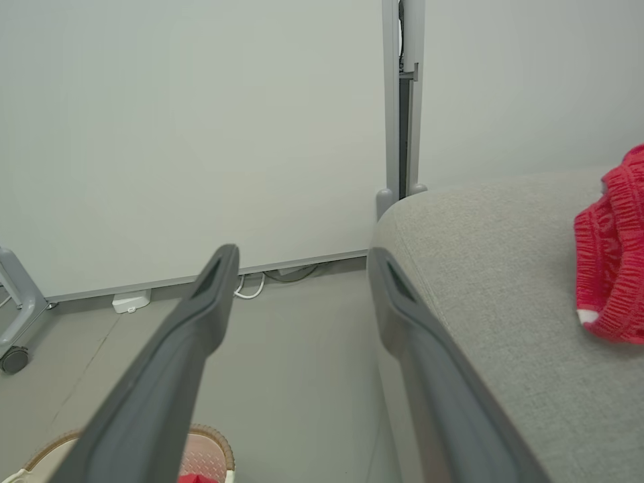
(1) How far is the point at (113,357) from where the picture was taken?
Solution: That's 736mm.
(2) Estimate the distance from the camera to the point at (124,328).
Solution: Estimated at 814mm.
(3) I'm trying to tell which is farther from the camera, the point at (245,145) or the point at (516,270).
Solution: The point at (245,145), it's more distant.
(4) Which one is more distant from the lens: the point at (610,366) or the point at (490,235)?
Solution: The farther one is the point at (490,235).
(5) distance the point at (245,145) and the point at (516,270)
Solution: The distance is about 565mm.
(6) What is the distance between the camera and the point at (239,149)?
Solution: It's about 690mm away.
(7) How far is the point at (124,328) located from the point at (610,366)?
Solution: It comes to 935mm.
